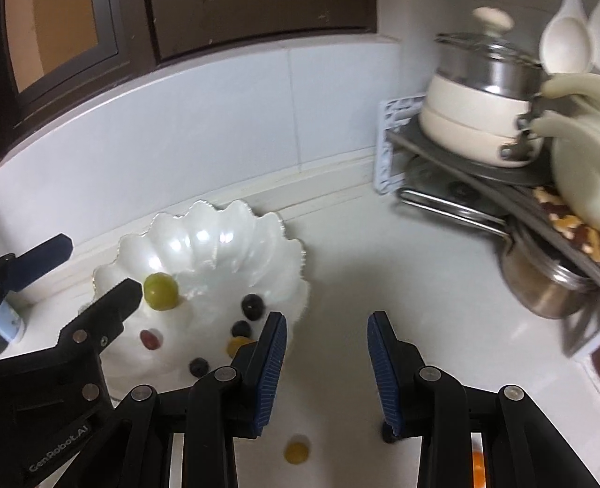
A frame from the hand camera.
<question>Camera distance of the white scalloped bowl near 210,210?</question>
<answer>It's 15.2 inches away.</answer>
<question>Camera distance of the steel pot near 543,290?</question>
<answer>It's 9.6 inches away.</answer>
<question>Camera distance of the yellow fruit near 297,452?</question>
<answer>It's 8.0 inches away.</answer>
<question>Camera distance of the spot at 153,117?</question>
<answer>It's 12.4 inches away.</answer>
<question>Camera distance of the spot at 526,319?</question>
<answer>It's 10.6 inches away.</answer>
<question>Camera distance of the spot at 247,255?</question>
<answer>It's 14.6 inches away.</answer>
